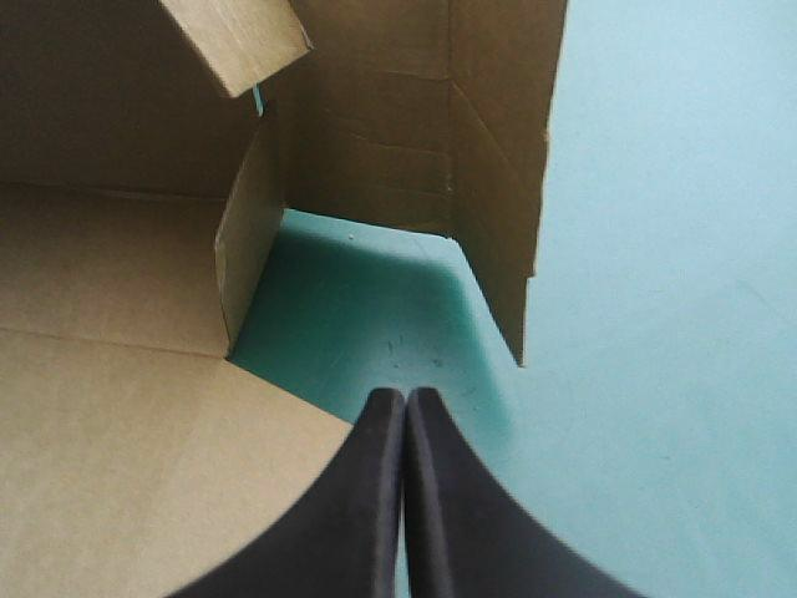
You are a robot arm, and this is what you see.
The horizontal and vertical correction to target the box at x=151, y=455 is 11.0 cm to the left and 10.0 cm down.
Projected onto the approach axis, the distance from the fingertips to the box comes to 12.4 cm.
